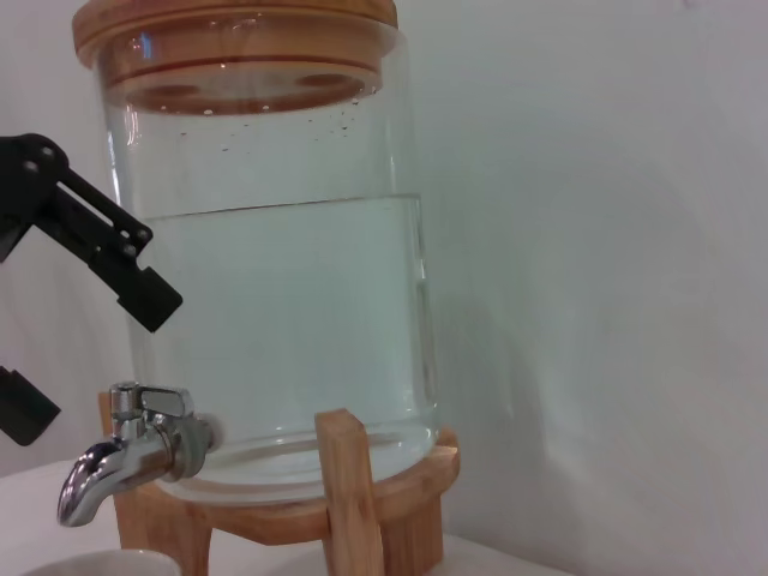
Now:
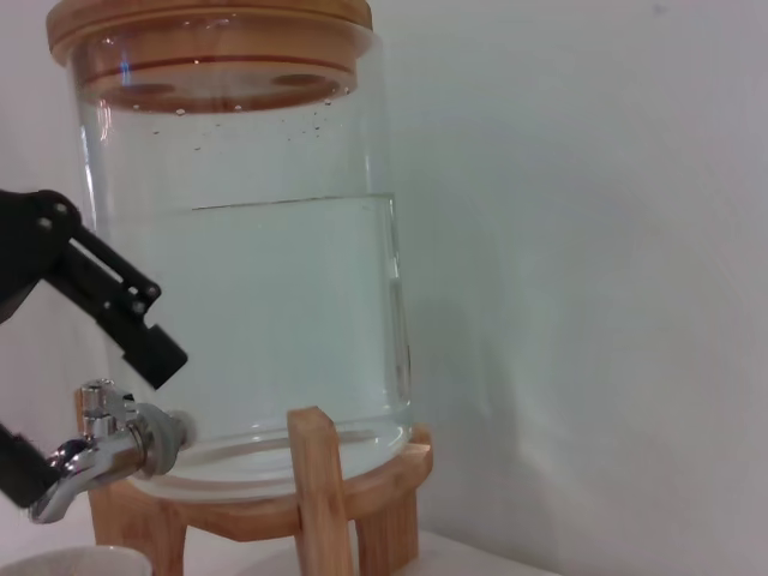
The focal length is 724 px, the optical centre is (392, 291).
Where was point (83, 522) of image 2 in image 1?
[109, 526]
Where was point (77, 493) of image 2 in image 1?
[105, 496]
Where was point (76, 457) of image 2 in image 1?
[104, 460]
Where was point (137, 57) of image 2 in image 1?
[163, 57]
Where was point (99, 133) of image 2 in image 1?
[125, 137]
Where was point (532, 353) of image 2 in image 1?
[558, 354]
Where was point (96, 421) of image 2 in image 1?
[125, 423]
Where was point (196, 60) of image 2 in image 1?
[222, 61]
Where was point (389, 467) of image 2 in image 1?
[417, 470]
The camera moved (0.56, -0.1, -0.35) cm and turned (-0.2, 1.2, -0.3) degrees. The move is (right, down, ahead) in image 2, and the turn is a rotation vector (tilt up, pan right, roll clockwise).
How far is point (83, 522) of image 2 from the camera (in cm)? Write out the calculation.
Match in image 1: (109, 526)
Lens distortion: small
Without the rotation = (109, 526) rotated by (0.2, -1.2, 0.3) degrees = (90, 524)
Parallax in x = 90 - 83 = 7 px, too small to triangulate
Depth ≈ 58.8 cm
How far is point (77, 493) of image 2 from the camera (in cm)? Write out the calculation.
Match in image 1: (105, 496)
Lens distortion: small
Without the rotation = (105, 496) rotated by (0.2, -1.2, 0.3) degrees = (87, 493)
Parallax in x = 87 - 77 = 10 px
Pixels from centre = 87 - 392 = -305 px
Depth = (focal length * move right - pixels from centre * move ahead) / parallax = (724 * 0.56 - (-305) * (-0.35)) / 10 = (405.44 - 106.75) / 10 = 298.69 / 10 = 29.9 cm
